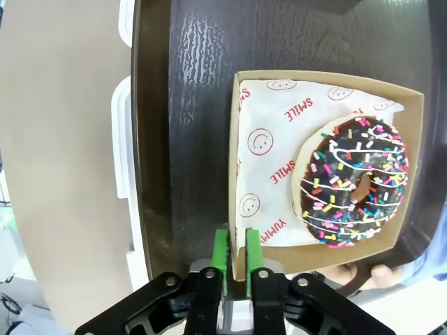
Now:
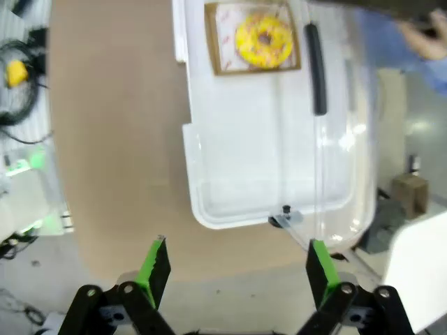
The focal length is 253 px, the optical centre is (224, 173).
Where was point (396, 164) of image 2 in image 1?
hidden
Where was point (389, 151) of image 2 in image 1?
hidden
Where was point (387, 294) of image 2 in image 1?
on the gripper
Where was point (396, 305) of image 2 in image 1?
on the gripper
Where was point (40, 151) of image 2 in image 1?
[11, 211]
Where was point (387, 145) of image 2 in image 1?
hidden
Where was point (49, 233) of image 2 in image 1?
[25, 277]
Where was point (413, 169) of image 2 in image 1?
hidden
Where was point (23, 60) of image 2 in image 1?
out of view
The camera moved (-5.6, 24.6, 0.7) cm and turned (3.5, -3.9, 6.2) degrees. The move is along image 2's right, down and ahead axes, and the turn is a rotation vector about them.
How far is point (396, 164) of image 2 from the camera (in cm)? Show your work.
In image 1: hidden, so can't triangulate
Depth ≈ 138.9 cm
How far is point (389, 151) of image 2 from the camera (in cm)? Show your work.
In image 1: hidden, so can't triangulate
Depth ≈ 136.2 cm
